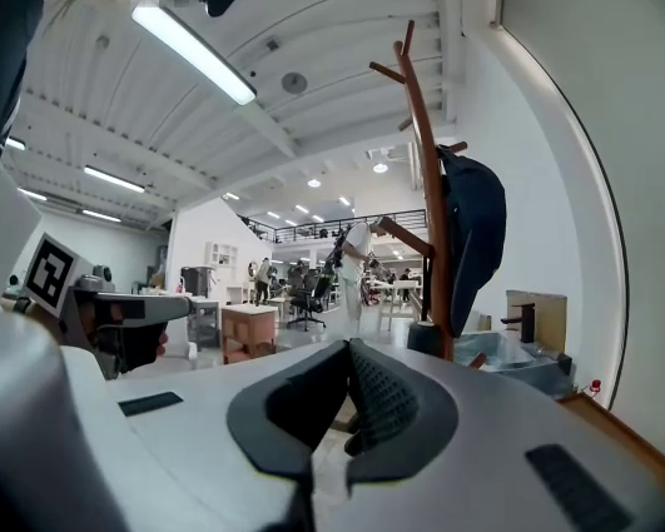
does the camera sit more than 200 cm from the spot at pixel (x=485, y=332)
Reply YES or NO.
NO
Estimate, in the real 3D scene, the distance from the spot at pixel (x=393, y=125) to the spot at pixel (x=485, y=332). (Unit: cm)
It comes to 224.1 cm.
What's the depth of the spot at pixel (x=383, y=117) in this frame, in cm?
That's 183.1 cm.
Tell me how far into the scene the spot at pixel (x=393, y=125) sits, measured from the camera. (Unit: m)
I'd estimate 1.796 m.
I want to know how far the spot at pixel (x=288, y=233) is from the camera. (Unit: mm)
That's 4414 mm.
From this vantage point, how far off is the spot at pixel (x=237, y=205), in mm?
It's 4340 mm away.
